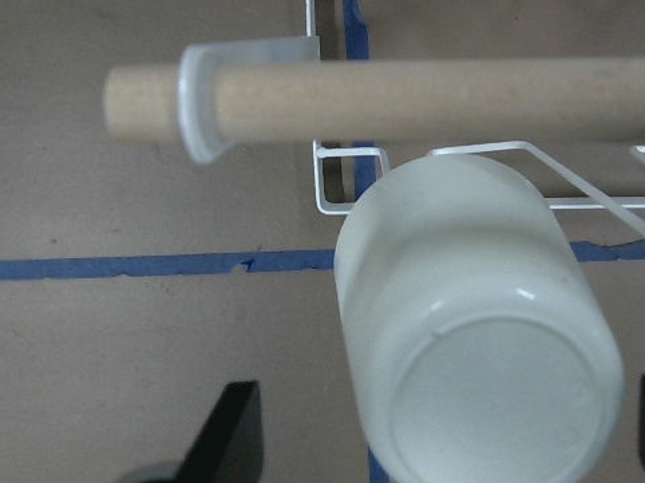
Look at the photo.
required fingertip move to reach the wooden rod: Right by 17 mm; up by 75 mm; back by 54 mm
